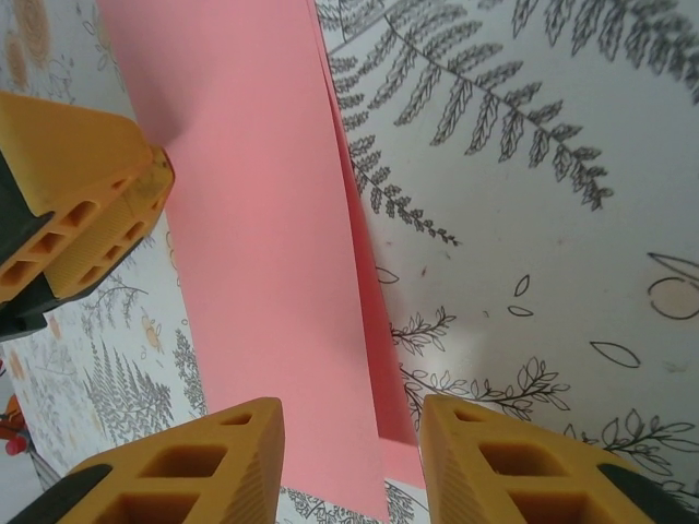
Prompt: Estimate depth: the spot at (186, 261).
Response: 17.0 cm

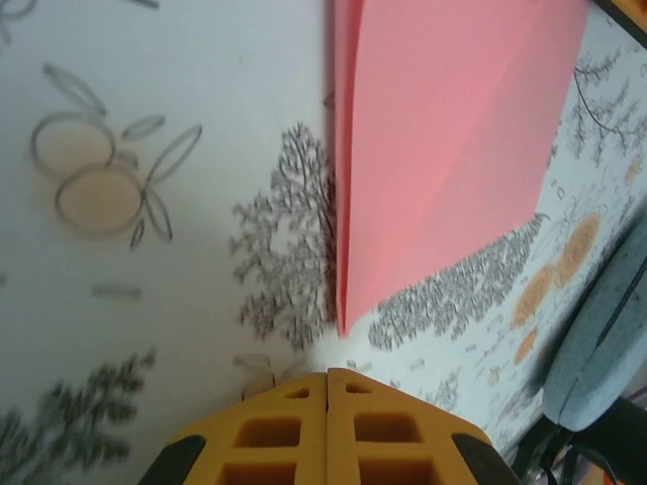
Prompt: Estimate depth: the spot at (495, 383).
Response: 19.5 cm

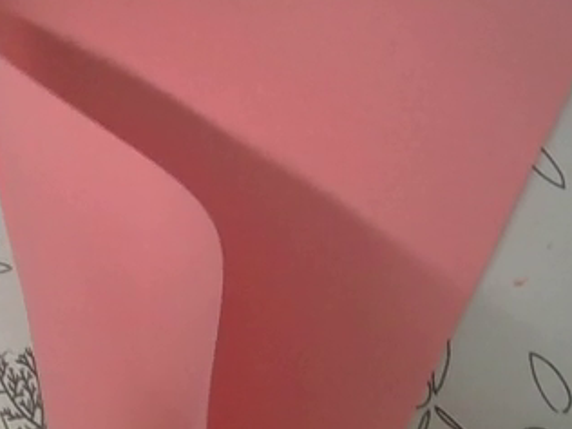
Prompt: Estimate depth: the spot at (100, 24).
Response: 12.9 cm

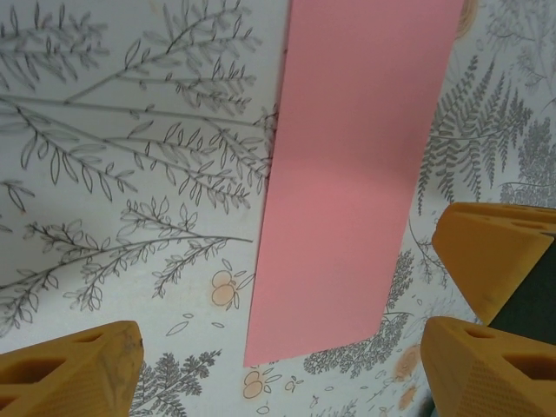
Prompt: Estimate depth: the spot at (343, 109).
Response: 15.5 cm

